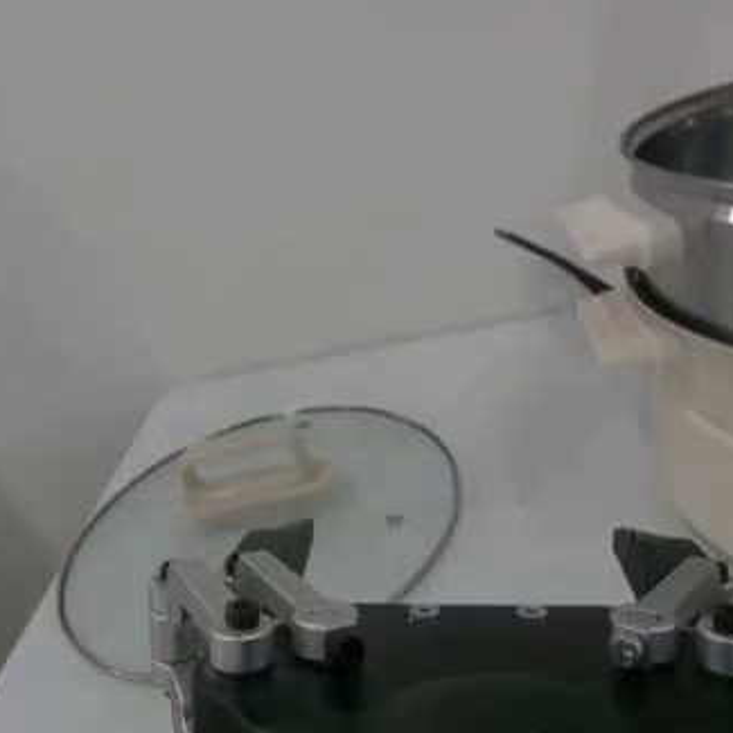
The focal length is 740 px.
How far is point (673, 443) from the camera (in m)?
0.411
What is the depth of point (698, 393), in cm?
36.9
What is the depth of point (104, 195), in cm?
66.0
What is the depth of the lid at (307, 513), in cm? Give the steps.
Physical size ≈ 27.7 cm
Edge pixels: (59, 595), (453, 466)
Apparent size = sqrt((453 - 59)^2 + (595 - 466)^2) = 415 px
Depth = focal length * physical size / apparent size = 740 * 27.7 / 415 = 49.4 cm
